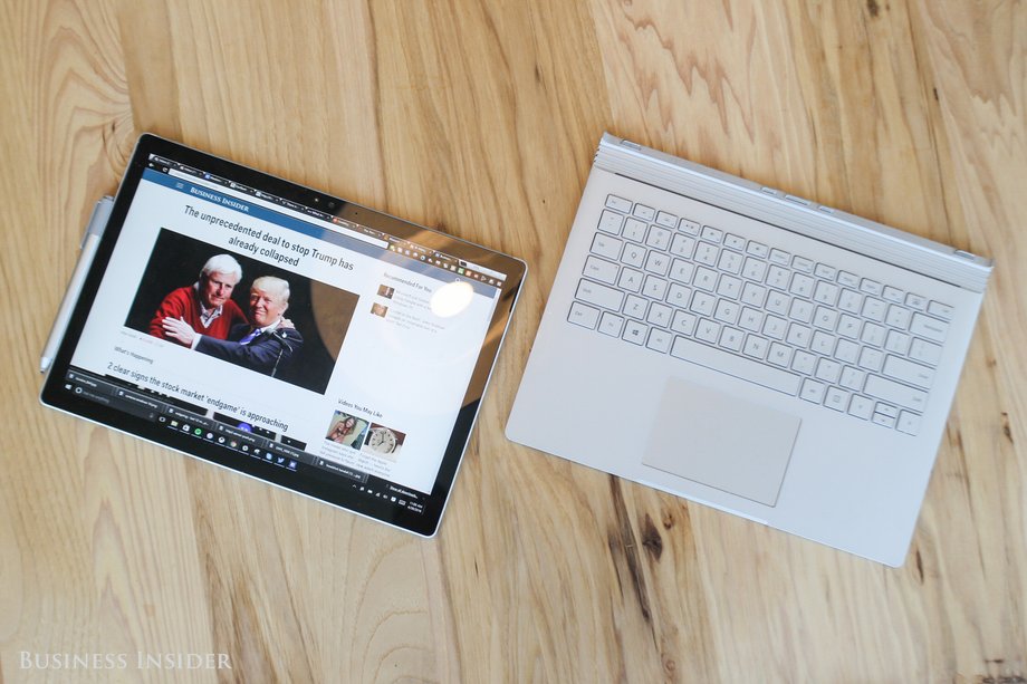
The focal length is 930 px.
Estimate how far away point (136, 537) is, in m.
0.715
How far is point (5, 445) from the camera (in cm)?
72.0
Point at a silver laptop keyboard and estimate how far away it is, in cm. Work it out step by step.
Position in the image: (762, 312)
Opposite edges: (588, 256), (933, 373)
Span in pixels = √((933 - 588)² + (373 - 256)²) = 364 px
Physical span ≈ 27.7 cm
Distance = focal length × physical span / span in pixels = 930 × 27.7 / 364 = 70.8 cm
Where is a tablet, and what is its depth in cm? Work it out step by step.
Position in the image: (286, 335)
Opposite edges: (88, 271), (480, 398)
Span in pixels = √((480 - 88)² + (398 - 271)²) = 412 px
Physical span ≈ 31.0 cm
Distance = focal length × physical span / span in pixels = 930 × 31.0 / 412 = 70.0 cm
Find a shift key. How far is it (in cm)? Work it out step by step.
Position in the image: (895, 393)
Opposite edges: (864, 385), (925, 403)
Span in pixels = √((925 - 864)² + (403 - 385)²) = 64 px
Physical span ≈ 4.8 cm
Distance = focal length × physical span / span in pixels = 930 × 4.8 / 64 = 69.8 cm
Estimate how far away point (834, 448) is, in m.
0.699
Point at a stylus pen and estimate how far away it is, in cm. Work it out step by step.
Position in the image: (77, 279)
Opposite edges: (41, 371), (108, 196)
Span in pixels = √((108 - 41)² + (371 - 196)²) = 187 px
Physical span ≈ 14.2 cm
Distance = focal length × physical span / span in pixels = 930 × 14.2 / 187 = 70.6 cm
